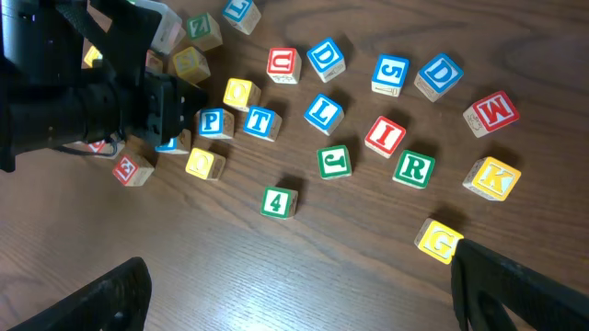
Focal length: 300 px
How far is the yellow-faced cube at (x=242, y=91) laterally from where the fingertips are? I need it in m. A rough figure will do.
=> 0.06 m left
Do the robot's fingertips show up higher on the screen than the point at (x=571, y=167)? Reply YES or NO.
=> NO
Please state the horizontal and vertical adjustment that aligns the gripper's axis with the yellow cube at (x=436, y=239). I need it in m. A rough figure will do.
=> 0.13 m right, 0.10 m down
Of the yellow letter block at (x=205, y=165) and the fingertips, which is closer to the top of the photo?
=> The yellow letter block at (x=205, y=165)
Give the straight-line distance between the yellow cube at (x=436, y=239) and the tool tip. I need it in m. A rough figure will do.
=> About 0.22 m
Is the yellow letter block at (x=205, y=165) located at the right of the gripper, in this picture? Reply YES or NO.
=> NO
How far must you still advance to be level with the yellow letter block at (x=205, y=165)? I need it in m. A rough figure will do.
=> About 0.24 m
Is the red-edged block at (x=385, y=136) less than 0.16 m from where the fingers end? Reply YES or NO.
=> NO
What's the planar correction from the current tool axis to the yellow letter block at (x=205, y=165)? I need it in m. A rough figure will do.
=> 0.10 m left, 0.07 m down
